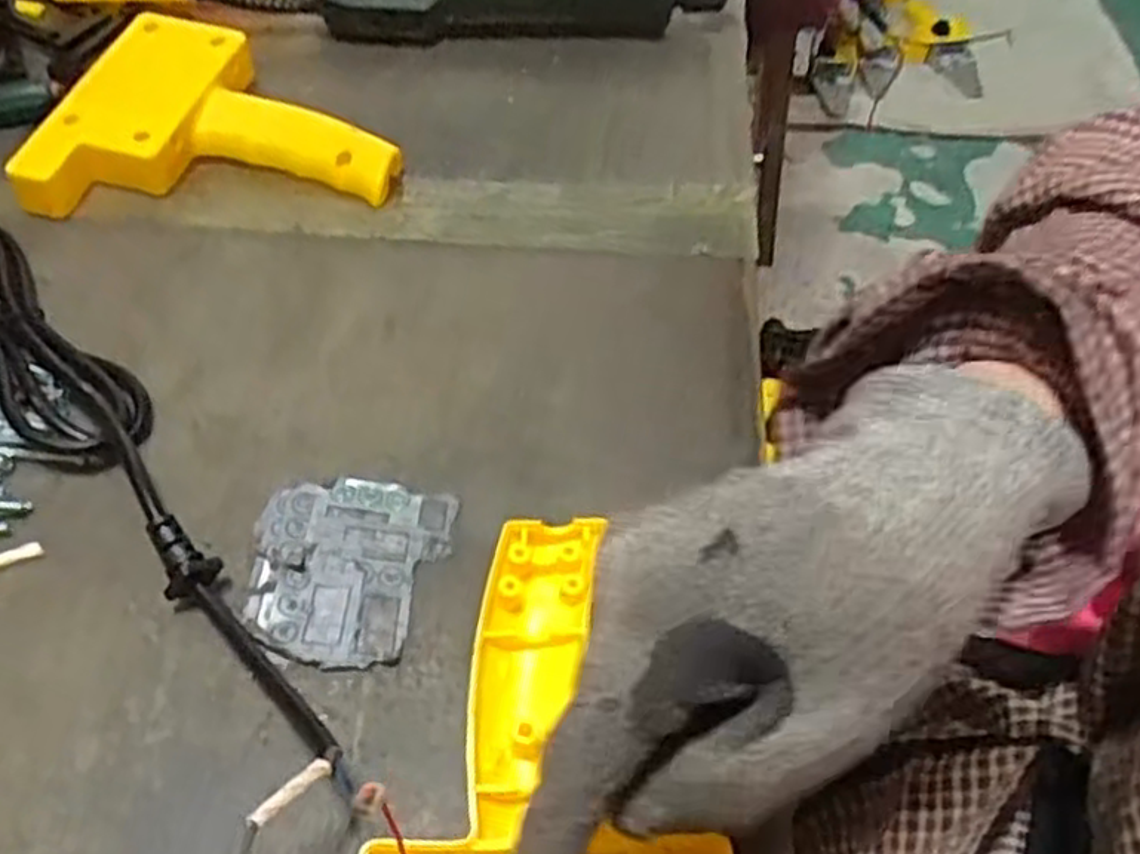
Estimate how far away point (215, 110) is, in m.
0.453
